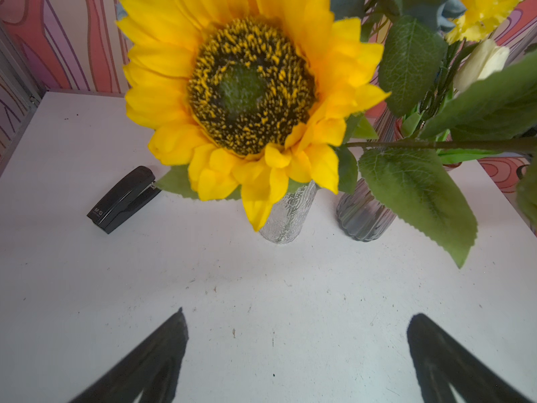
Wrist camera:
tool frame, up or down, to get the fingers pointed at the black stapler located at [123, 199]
For pointing at the black stapler located at [123, 199], the required vertical shift in the gripper's frame is down.
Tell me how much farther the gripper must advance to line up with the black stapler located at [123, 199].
The black stapler located at [123, 199] is 23.5 centimeters ahead.
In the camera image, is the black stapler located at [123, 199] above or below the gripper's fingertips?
In the camera image, the black stapler located at [123, 199] is above the gripper's fingertips.
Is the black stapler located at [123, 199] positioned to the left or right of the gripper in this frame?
left
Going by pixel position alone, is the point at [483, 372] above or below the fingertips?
In the camera image, the point at [483, 372] is below the fingertips.
